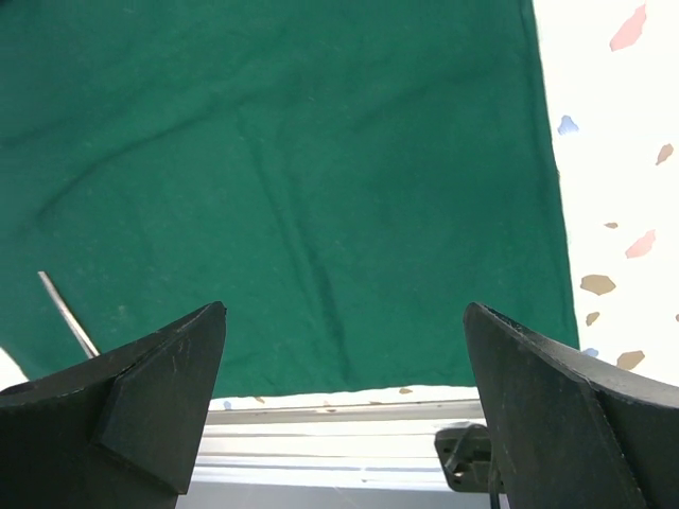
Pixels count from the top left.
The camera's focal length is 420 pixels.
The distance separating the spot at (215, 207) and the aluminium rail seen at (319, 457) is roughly 270 mm.
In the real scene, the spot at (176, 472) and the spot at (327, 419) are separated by 299 mm, point to point.
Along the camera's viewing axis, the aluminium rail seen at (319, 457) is 417 mm out.
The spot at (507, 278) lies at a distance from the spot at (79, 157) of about 333 mm.
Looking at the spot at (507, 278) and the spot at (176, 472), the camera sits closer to the spot at (176, 472).
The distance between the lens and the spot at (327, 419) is 390 mm.
